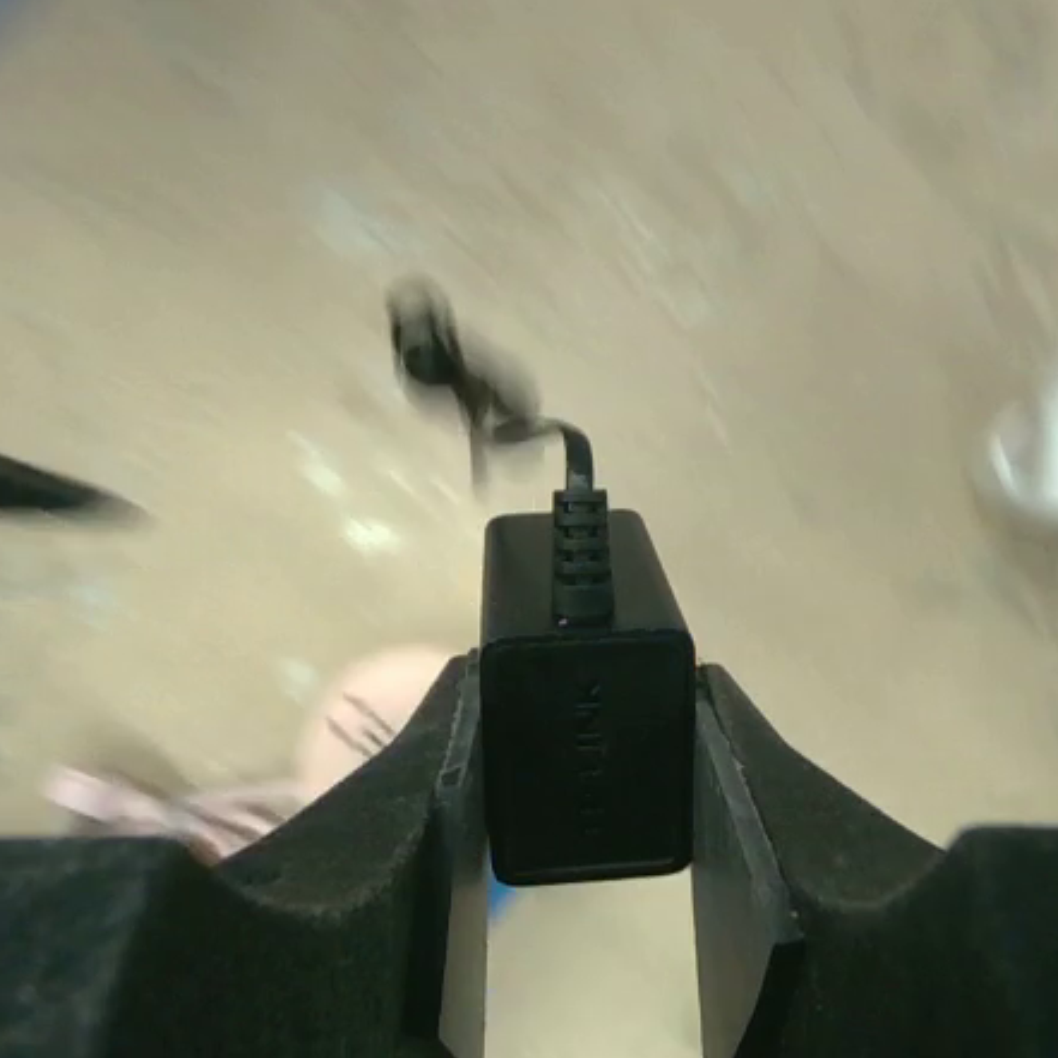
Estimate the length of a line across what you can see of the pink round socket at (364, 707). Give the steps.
Physical size ≈ 7.2 cm
Endpoints: (303, 785), (414, 646)
Apparent size = √((414 - 303)² + (785 - 646)²) = 178 px
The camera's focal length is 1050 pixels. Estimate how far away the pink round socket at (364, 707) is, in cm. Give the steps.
Depth = focal length · physical size / apparent size = 1050 · 7.2 / 178 = 42.5 cm
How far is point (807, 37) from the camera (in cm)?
47.6
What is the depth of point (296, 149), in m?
0.49
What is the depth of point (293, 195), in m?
0.49
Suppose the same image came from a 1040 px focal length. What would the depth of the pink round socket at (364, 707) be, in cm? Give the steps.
Depth = focal length · physical size / apparent size = 1040 · 7.2 / 178 = 42.1 cm
